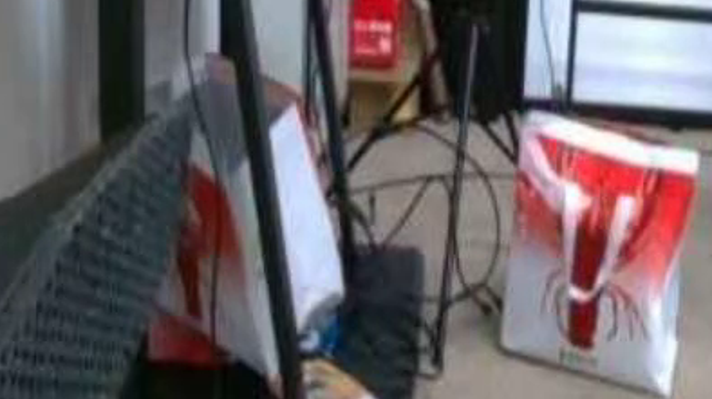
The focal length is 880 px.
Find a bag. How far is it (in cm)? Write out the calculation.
Location: (606, 197)
Opposite edges: (512, 244), (678, 263)
Size in pixels = √((678 − 512)² + (263 − 244)²) = 167 px
Actual size ≈ 27.1 cm
Depth = focal length × actual size ÷ size in pixels = 880 × 27.1 ÷ 167 = 142.8 cm
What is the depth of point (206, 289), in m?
1.152
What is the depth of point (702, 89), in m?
3.005
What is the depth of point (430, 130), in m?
2.528
